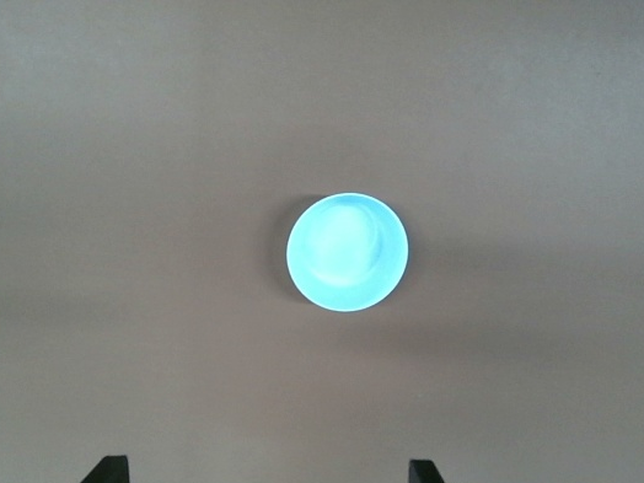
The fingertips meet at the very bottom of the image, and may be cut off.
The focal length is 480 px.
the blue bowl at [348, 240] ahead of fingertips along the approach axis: 13.9 inches
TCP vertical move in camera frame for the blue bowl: Up
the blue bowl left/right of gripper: Right
